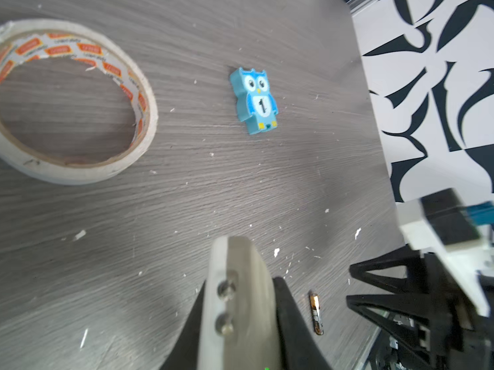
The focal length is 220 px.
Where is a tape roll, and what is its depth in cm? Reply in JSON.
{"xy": [25, 40], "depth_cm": 12.4}
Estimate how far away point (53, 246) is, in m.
0.133
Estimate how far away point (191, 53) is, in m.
0.229
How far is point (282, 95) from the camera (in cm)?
33.1
